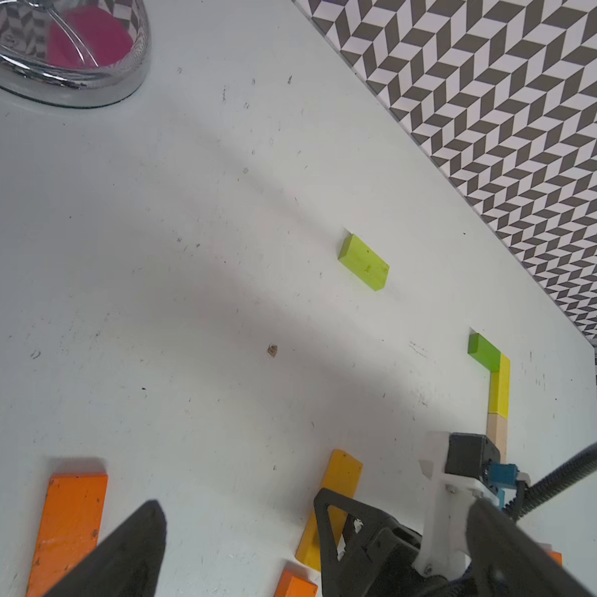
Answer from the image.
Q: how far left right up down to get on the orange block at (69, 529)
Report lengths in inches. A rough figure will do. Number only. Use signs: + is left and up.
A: (+5, -4)
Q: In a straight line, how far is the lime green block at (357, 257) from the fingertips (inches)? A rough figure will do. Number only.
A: 12
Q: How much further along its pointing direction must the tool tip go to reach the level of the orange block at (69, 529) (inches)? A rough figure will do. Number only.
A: 2
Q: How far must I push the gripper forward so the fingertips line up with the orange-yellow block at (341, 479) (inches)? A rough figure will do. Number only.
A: 6
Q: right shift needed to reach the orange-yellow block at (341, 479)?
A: yes
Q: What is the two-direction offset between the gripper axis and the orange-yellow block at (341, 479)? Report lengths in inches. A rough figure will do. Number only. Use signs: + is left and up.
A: (-2, -7)
